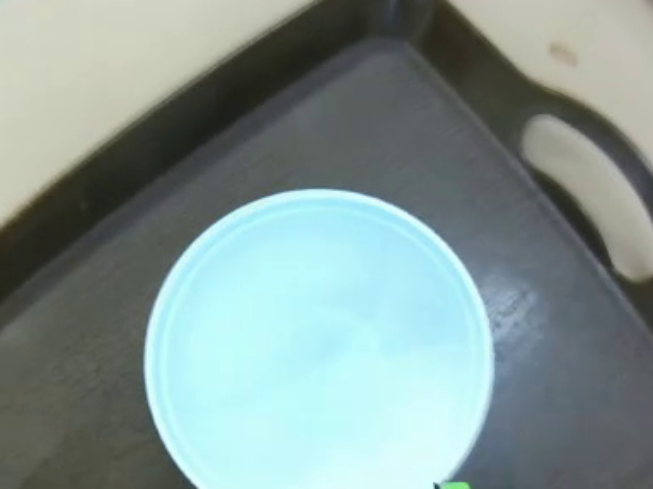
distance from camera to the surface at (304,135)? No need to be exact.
The range from the camera to the surface at (304,135) is 275 mm.
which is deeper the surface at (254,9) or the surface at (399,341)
Depth comparison of the surface at (254,9) and the surface at (399,341): the farther is the surface at (254,9).
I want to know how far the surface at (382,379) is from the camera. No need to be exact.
The camera sees the surface at (382,379) at a depth of 194 mm.
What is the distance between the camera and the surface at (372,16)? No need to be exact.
The surface at (372,16) sits 279 mm from the camera.
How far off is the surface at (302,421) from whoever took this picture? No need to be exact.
The camera's distance to the surface at (302,421) comes out to 191 mm.
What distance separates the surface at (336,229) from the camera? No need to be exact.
Measured from the camera, the surface at (336,229) is 208 mm away.
